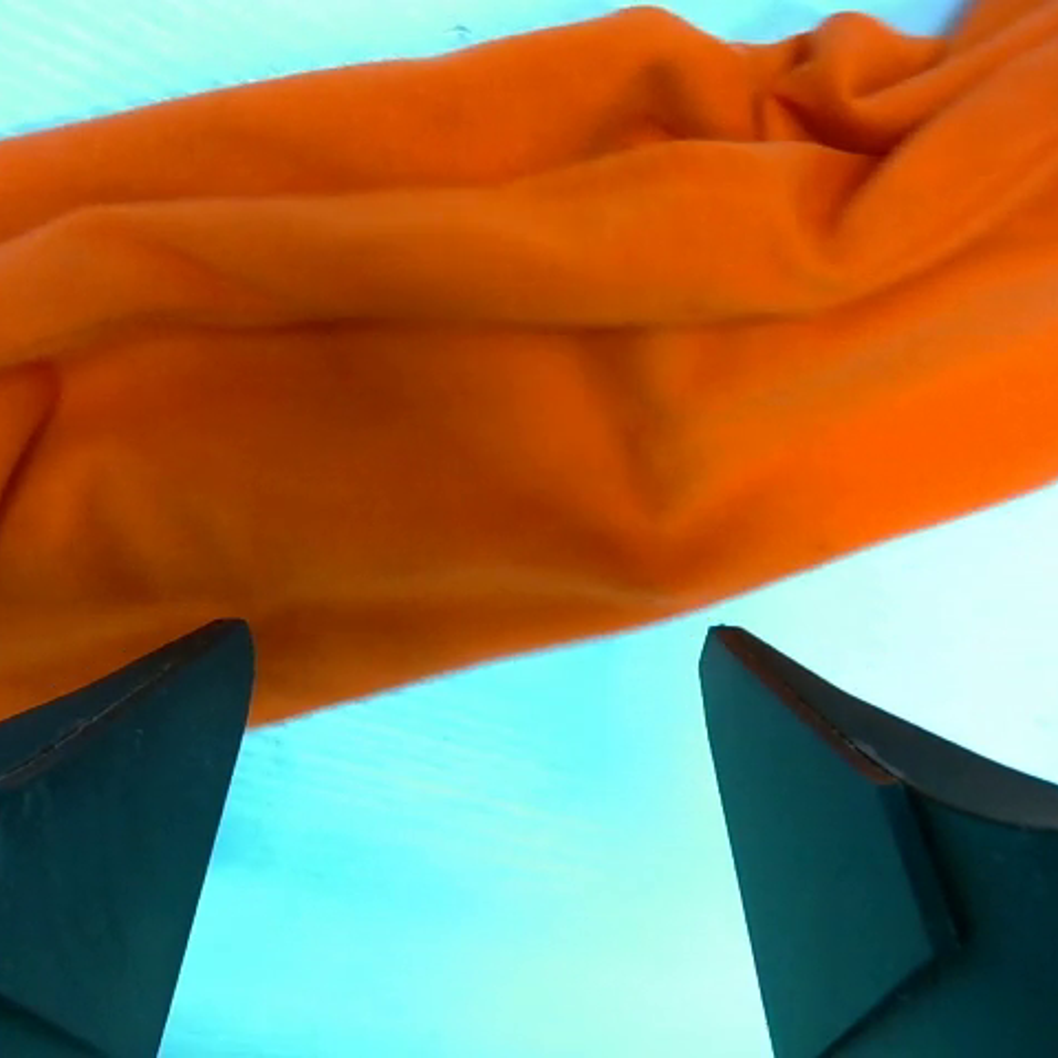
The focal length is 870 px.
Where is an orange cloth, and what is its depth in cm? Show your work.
Pixel: (569, 331)
Edge pixels: (446, 55), (562, 641)
Size in pixels = √((562 - 446)² + (641 - 55)²) = 597 px
Physical size ≈ 10.3 cm
Distance = focal length × physical size / size in pixels = 870 × 10.3 / 597 = 15.0 cm
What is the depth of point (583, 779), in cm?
20.9
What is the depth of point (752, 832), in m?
0.118
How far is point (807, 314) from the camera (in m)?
0.151
